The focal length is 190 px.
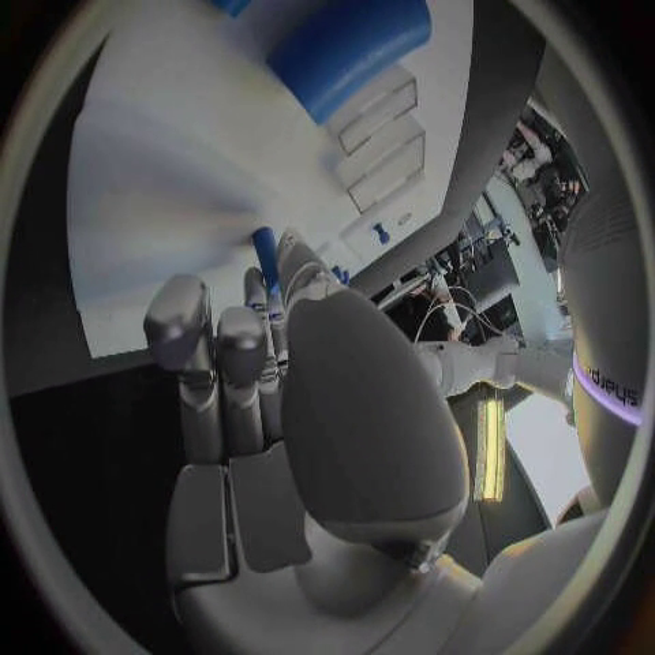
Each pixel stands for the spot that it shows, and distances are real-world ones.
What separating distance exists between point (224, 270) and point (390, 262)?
14.96 inches

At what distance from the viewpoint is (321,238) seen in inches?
7.33

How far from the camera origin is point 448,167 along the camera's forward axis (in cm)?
15.8

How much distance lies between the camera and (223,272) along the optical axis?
14.4 centimetres

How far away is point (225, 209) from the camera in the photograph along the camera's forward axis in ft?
0.318

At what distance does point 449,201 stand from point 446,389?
293 millimetres

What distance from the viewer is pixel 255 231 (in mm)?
124

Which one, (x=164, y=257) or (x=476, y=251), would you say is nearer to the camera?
(x=164, y=257)

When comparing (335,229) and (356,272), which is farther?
(356,272)

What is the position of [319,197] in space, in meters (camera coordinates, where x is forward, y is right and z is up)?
(0.134, -0.001, 0.083)

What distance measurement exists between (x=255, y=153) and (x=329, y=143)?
4.7 cm

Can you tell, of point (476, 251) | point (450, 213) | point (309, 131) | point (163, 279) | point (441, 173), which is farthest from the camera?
point (476, 251)

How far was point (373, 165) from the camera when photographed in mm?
107

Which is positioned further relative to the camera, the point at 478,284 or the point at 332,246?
the point at 478,284

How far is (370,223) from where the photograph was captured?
0.645ft

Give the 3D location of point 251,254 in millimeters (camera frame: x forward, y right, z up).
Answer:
(149, -61, 50)

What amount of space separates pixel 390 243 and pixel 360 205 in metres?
0.181

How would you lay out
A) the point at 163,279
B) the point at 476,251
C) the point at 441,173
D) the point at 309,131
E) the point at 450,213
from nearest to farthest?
1. the point at 309,131
2. the point at 163,279
3. the point at 441,173
4. the point at 450,213
5. the point at 476,251

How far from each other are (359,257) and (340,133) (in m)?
0.207

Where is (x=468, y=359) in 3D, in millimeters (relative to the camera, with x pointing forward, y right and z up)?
(335, 332, -60)

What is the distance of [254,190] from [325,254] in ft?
0.427

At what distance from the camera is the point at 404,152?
101 mm

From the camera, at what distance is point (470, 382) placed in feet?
1.073
